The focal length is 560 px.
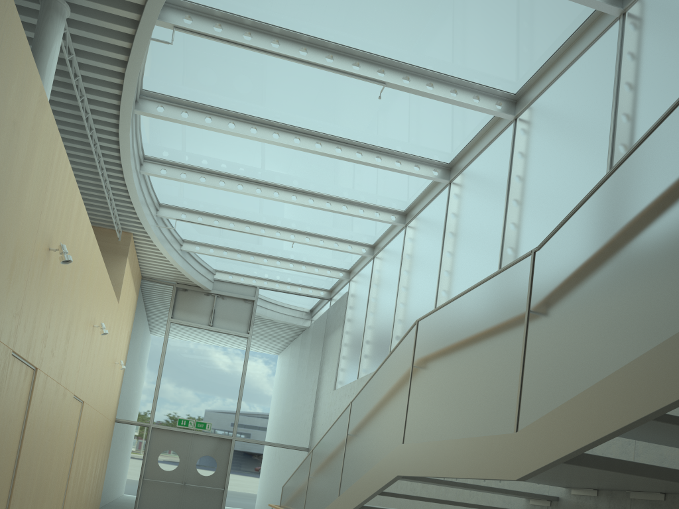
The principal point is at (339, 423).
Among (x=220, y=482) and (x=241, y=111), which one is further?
(x=220, y=482)

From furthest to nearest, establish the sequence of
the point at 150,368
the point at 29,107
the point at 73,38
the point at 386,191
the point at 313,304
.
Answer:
the point at 313,304
the point at 150,368
the point at 386,191
the point at 73,38
the point at 29,107

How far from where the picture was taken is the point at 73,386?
7707 mm

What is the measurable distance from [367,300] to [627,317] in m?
9.56

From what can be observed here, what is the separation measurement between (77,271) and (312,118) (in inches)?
143

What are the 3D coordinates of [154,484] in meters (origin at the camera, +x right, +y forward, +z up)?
(-4.41, 13.44, -1.46)

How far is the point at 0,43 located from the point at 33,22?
2464mm

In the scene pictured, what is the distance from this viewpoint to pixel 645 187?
91.3 inches

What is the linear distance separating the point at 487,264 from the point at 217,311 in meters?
8.79

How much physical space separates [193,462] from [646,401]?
1258cm

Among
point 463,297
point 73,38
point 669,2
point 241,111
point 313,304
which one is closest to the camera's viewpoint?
point 463,297

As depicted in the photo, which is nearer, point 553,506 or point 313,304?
point 553,506

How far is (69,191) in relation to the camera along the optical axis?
19.1 feet

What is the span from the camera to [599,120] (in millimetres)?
5243

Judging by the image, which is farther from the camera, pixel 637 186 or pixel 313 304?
pixel 313 304

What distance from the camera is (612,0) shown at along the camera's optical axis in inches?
202

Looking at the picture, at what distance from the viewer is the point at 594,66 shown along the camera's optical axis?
545 centimetres

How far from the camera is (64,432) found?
7653 mm

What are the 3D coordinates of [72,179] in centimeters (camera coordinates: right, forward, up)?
(-278, 588, 254)

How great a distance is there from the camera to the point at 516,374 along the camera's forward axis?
9.90ft

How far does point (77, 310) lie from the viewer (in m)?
7.19

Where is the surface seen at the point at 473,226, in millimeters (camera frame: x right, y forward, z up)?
(1769, 7421, 2584)

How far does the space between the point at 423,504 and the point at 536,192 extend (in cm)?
394
